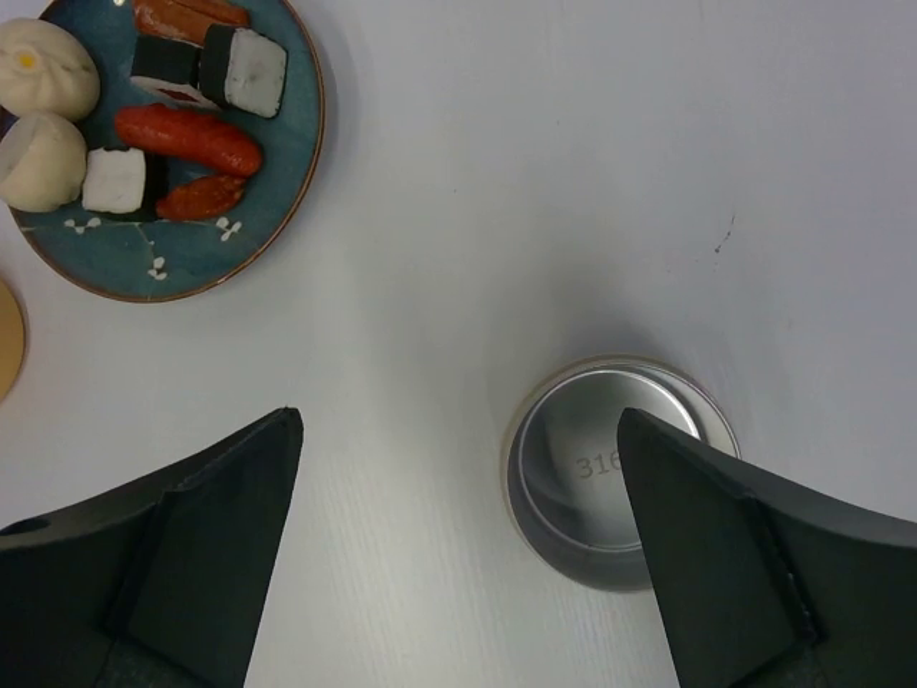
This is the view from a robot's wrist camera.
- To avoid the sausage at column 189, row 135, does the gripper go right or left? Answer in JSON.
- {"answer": "right"}
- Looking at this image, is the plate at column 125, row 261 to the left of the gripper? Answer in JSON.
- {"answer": true}
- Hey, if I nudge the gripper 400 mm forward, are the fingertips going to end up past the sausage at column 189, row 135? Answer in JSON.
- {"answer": true}
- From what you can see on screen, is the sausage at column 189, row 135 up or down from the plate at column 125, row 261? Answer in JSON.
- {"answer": "up"}
